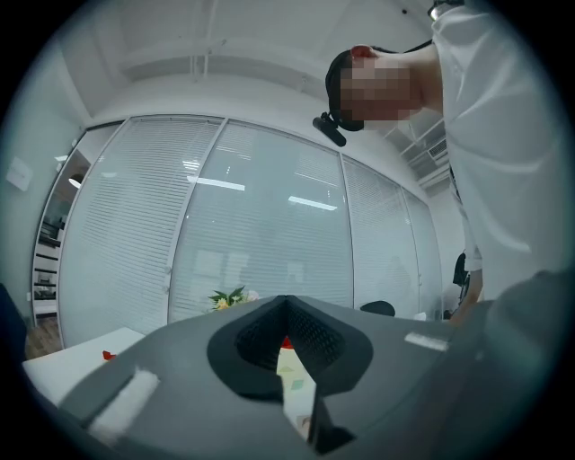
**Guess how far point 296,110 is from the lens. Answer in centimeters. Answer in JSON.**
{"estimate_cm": 123.5}

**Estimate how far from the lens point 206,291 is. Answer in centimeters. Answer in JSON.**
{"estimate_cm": 58.2}

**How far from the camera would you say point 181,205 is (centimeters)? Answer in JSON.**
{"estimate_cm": 64.0}

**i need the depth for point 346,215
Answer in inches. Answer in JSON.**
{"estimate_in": 39.3}

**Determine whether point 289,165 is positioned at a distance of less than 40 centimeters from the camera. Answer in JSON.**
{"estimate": false}

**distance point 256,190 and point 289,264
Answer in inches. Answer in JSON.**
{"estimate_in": 19.7}

